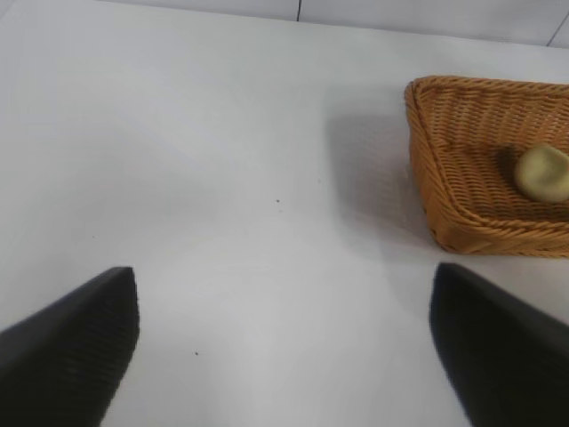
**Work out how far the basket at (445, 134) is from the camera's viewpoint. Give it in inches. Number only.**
20.2

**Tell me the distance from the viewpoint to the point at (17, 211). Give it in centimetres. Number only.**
41.6

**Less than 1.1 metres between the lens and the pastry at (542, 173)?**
Yes.

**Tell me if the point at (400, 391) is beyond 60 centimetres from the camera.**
No.

